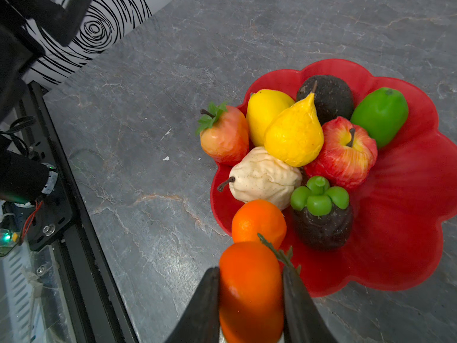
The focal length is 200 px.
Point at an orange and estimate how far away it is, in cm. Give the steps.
Location: (259, 217)
Edge pixels: (232, 219), (286, 226)
Apparent span = √((286 − 232)² + (226 − 219)²) = 54 px
Real span ≈ 4.2 cm
Distance from the camera = focal length × real span ÷ apparent span = 200 × 4.2 ÷ 54 = 15.6 cm
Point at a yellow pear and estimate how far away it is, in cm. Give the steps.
Location: (294, 132)
Edge pixels: (285, 109), (320, 149)
Apparent span = √((320 − 285)² + (149 − 109)²) = 53 px
Real span ≈ 4.6 cm
Distance from the camera = focal length × real span ÷ apparent span = 200 × 4.6 ÷ 53 = 17.4 cm
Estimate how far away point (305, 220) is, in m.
0.184
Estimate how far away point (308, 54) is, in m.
0.344
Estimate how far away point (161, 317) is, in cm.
22.4
